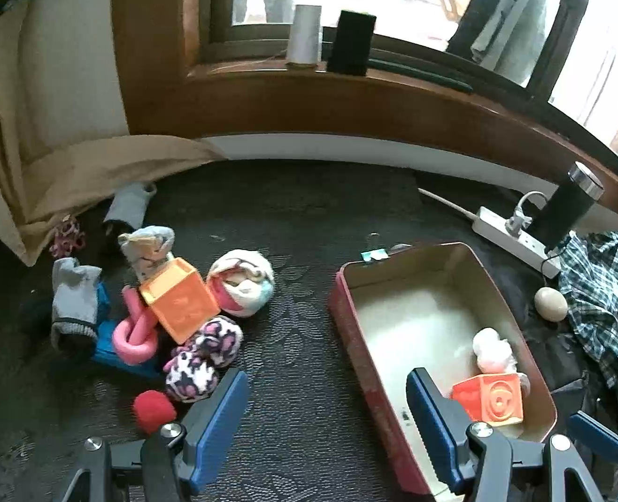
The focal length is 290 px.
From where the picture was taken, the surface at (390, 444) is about 19.8 centimetres away.
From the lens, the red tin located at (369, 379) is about 22.2 centimetres away.
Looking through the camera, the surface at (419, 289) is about 32.9 centimetres away.
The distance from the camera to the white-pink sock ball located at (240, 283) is 27.3 centimetres.
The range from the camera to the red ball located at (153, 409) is 18.9 centimetres.
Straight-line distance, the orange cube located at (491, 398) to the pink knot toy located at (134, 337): 32.9 centimetres.
